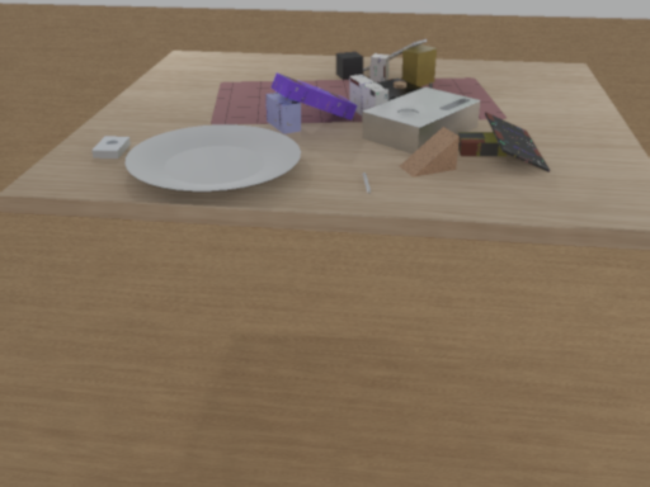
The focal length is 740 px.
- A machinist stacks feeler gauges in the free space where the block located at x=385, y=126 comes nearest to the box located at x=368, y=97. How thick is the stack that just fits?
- 0.7 inches
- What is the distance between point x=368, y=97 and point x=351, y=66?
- 10.2 inches
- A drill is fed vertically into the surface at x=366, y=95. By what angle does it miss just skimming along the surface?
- 1°
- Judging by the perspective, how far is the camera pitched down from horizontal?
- 29°
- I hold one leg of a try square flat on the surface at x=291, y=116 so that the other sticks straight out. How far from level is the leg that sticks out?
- 0°
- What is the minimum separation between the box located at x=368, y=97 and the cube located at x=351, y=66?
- 6.8 inches
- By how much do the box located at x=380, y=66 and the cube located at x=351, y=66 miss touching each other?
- 1.0 inches
